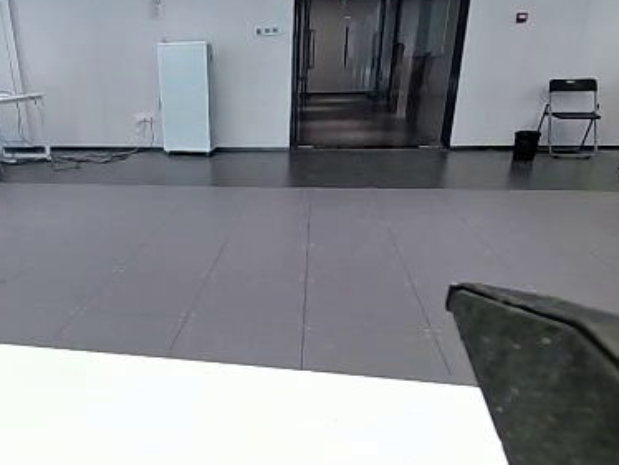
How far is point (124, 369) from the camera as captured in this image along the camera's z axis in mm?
482

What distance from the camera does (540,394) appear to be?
0.075m

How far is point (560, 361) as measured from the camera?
0.235 feet

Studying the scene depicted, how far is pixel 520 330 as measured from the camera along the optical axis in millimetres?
80

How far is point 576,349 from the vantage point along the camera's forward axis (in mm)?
69

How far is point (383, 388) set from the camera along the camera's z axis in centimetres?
47.7

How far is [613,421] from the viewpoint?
6.3 centimetres

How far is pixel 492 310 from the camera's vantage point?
0.087 m
